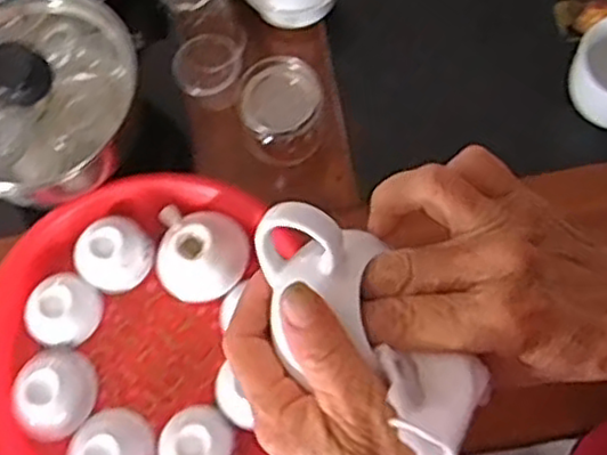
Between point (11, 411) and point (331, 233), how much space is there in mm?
355

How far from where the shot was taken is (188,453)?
53.9 centimetres

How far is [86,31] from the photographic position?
0.59m

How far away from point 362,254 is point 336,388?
58 mm

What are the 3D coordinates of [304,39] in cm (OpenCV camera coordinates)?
(0.0, -16.6, 67.4)

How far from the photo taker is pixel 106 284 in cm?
59.2

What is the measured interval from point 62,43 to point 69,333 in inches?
8.69

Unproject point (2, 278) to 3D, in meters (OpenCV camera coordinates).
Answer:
(-0.222, 0.037, 0.586)

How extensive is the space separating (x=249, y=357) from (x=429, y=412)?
0.253 ft

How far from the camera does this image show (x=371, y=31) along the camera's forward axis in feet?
2.32

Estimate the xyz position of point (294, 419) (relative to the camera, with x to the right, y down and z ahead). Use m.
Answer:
(-0.003, 0.072, 0.307)

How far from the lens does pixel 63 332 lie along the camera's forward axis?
580mm

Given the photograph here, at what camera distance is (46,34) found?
595 millimetres

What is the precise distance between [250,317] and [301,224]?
0.171 feet

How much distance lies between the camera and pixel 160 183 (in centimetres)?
59.8

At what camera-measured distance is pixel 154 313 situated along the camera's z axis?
1.948 feet

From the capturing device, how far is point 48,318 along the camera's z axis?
577mm

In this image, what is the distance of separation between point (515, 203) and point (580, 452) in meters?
0.23
